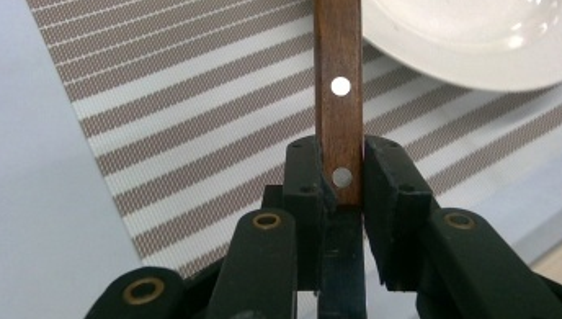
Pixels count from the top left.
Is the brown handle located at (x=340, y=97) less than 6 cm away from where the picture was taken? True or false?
false

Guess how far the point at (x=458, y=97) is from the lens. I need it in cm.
~21.3 cm

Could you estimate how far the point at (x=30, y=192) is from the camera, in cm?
~17.6 cm

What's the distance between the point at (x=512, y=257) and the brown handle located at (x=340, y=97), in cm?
~5.8 cm

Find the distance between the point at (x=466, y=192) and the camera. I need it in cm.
~19.4 cm

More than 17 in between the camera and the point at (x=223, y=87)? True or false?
false

